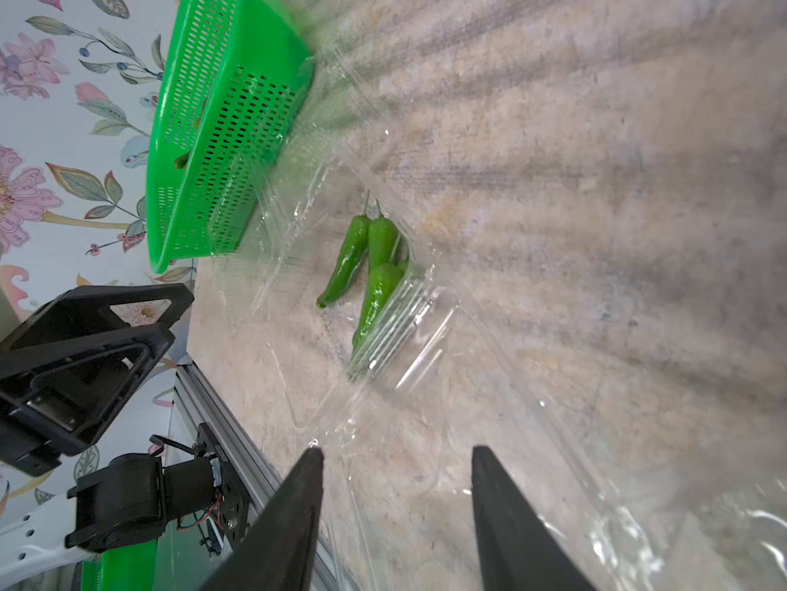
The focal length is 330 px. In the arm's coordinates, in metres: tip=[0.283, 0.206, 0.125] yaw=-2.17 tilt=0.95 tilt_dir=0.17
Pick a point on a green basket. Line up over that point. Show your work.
Green basket: pixel (237, 77)
Where the gripper would land: (546, 413)
Gap right in the image ≈ -0.235 m
Gap up in the image ≈ 0.264 m
Image right, in the arm's axes = (cos(yaw), sin(yaw)) = (cos(-2.17), sin(-2.17)) = (-0.564, -0.826)
Image up, in the arm's axes = (-sin(yaw), cos(yaw)) = (0.826, -0.564)
Move = gap right × image right + gap up × image up = -0.235 × (-0.564, -0.826) + 0.264 × (0.826, -0.564) = (0.351, 0.045) m
Goal = tip + move = (0.283, 0.206) + (0.351, 0.045) = (0.634, 0.251) m
Distance to move = √(0.351² + 0.045²) = 0.354 m
Lined up before moving (within 0.02 m)? 0.354 ≥ 0.02, so no
